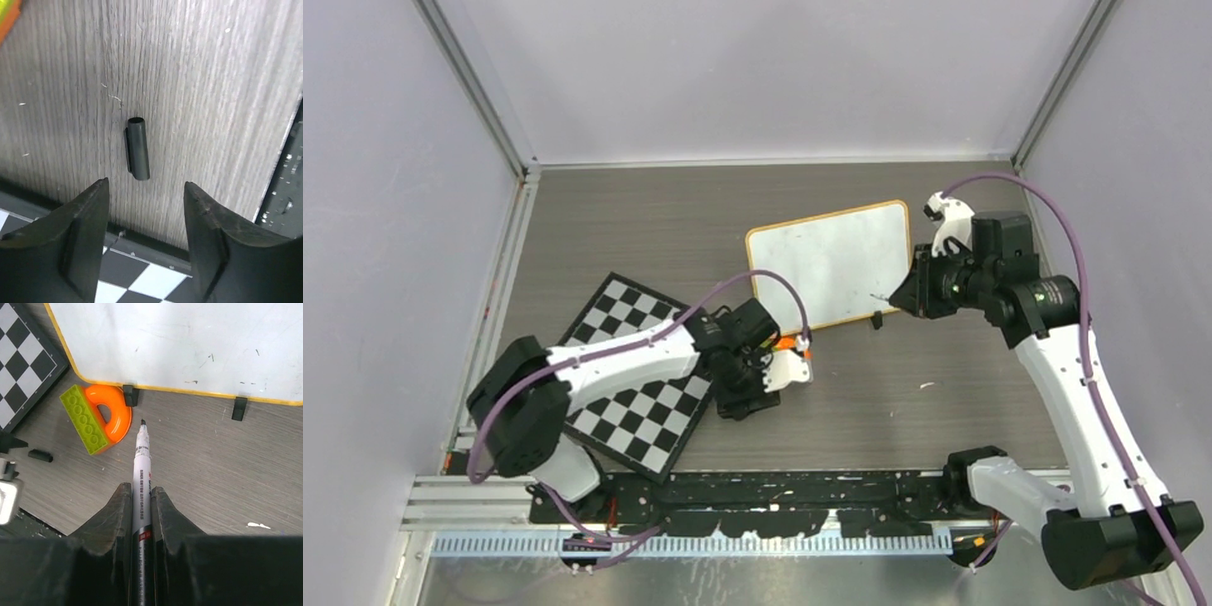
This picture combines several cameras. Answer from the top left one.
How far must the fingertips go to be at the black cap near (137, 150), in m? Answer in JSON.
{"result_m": 0.030}
